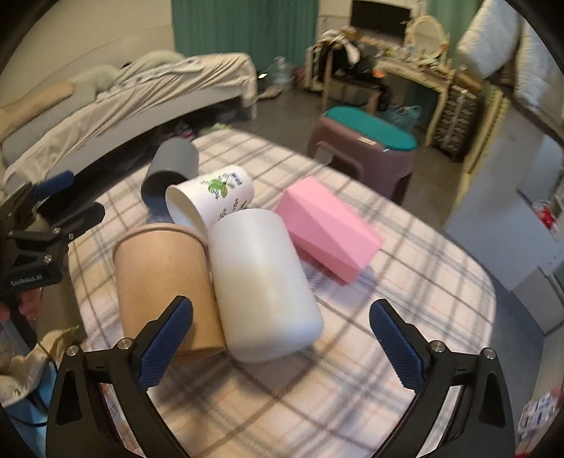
When passing the plain white cup at (262, 285) over to the brown paper cup at (165, 282), does the object travel leftward in the photo? Answer: Yes.
Would the pink angular cup at (324, 228) need a longer hook than the brown paper cup at (165, 282) to pull it in to the camera? Answer: Yes.
Switching this landscape shot to portrait by rotating it 90 degrees to the right, is the pink angular cup at (324, 228) above or below the brown paper cup at (165, 282)? Answer: Below.
A robot must accept the correct claim about distance to the camera. Which does it accept: the brown paper cup at (165, 282) is nearer or the pink angular cup at (324, 228) is nearer? Answer: The brown paper cup is nearer.
